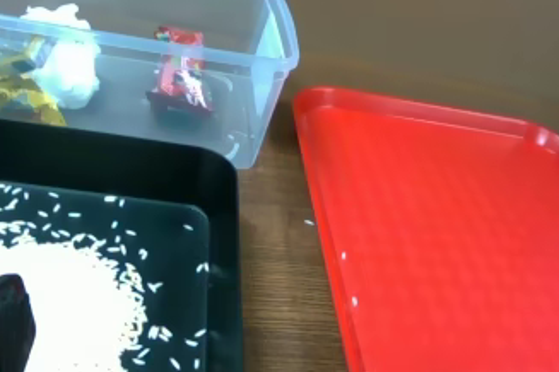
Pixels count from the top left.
<question>Is the red serving tray seen at (472, 214) less than 800 mm from the gripper's fingertips? (yes/no)</question>
<answer>yes</answer>
